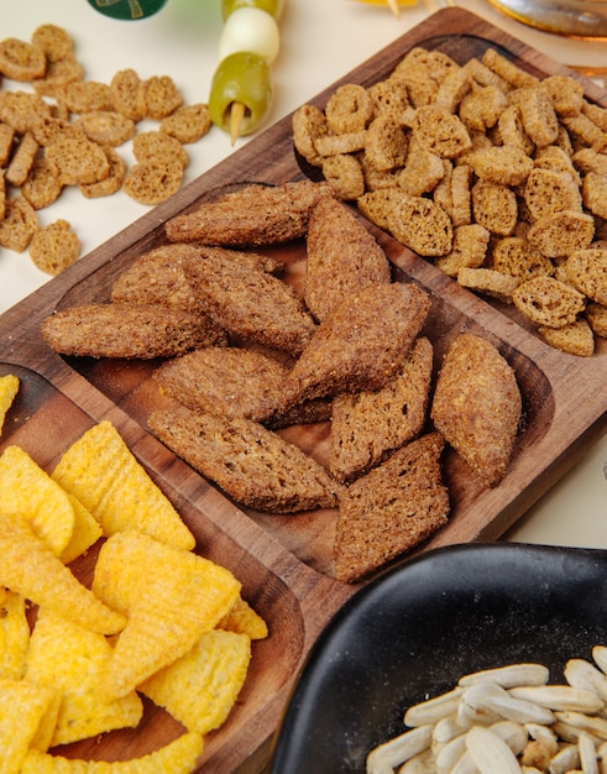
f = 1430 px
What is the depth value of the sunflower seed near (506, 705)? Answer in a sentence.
As far as I can tell, the sunflower seed near (506, 705) is 28.0 cm from the camera.
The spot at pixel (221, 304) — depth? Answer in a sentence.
From the viewpoint of this photo, the spot at pixel (221, 304) is 36.6 cm away.
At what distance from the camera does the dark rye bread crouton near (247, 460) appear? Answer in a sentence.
Looking through the camera, the dark rye bread crouton near (247, 460) is about 34.7 cm away.
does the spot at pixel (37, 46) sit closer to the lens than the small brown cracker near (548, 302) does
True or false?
false
